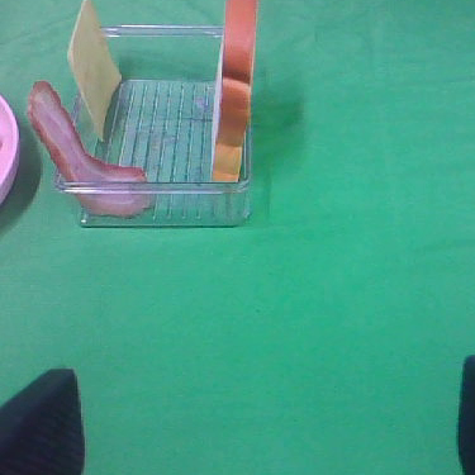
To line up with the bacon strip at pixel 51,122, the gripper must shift left.
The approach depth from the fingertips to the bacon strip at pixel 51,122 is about 325 mm.
